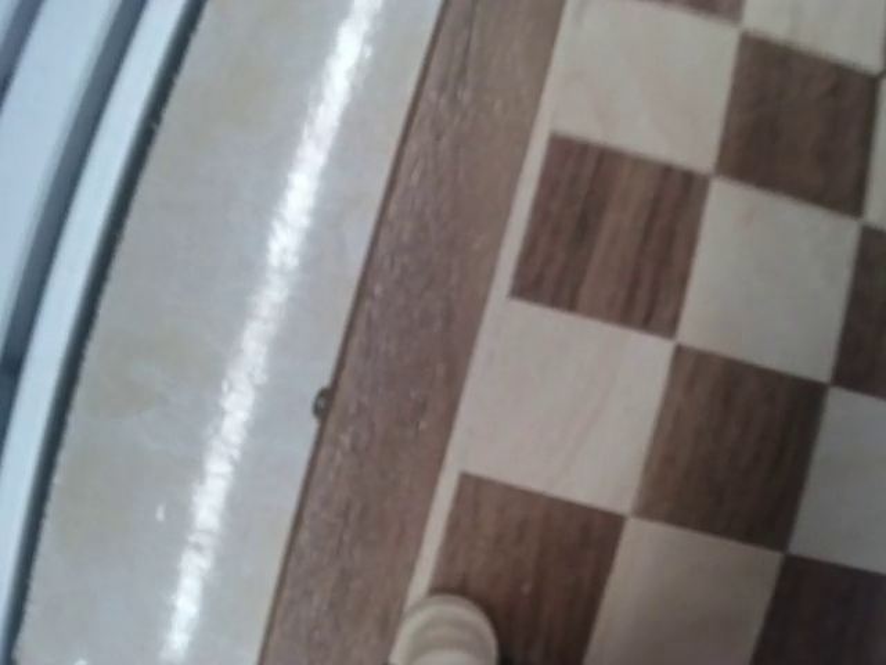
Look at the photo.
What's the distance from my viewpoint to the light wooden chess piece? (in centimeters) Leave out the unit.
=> 10.4
